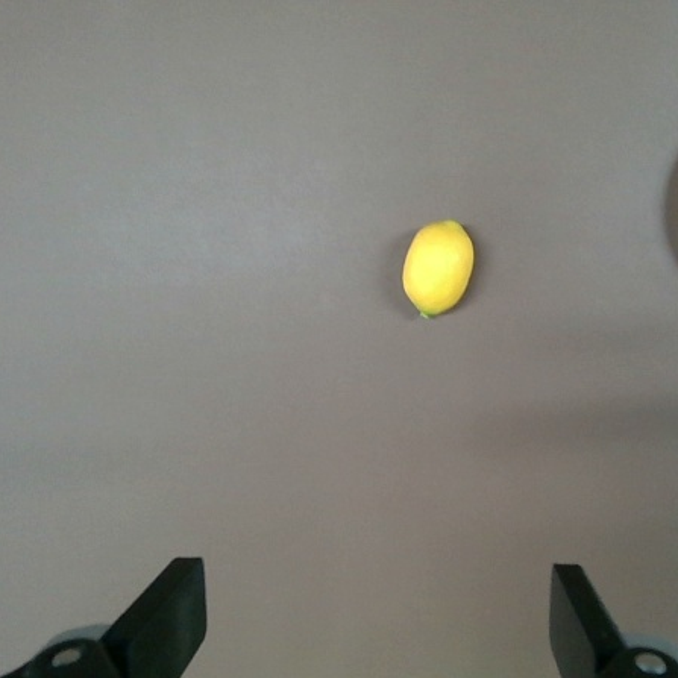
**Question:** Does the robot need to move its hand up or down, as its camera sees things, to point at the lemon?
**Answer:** up

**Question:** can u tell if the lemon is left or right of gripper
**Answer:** right

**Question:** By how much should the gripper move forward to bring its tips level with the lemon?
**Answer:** about 37.2cm

